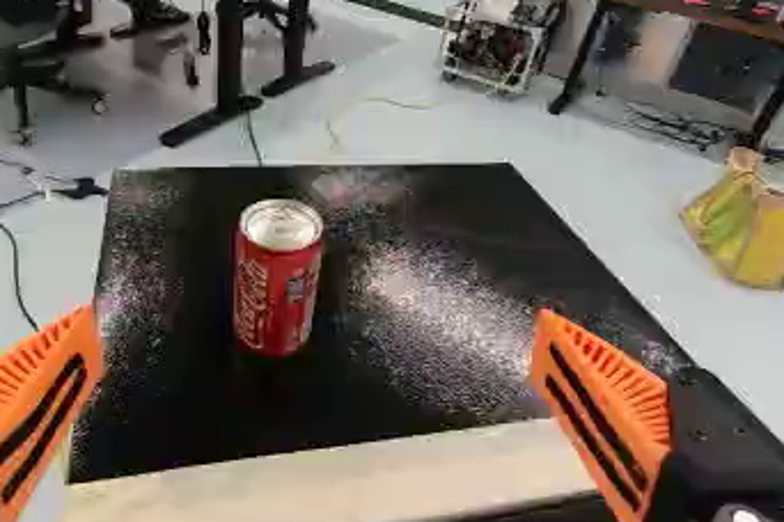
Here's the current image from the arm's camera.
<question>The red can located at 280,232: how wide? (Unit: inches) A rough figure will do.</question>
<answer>2in</answer>
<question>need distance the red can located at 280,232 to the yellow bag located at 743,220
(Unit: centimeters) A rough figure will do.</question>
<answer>218cm</answer>
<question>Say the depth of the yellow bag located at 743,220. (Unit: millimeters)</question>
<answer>1913mm</answer>
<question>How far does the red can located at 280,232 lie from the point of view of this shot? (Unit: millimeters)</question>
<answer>356mm</answer>
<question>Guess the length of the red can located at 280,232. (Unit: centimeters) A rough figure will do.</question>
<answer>12cm</answer>
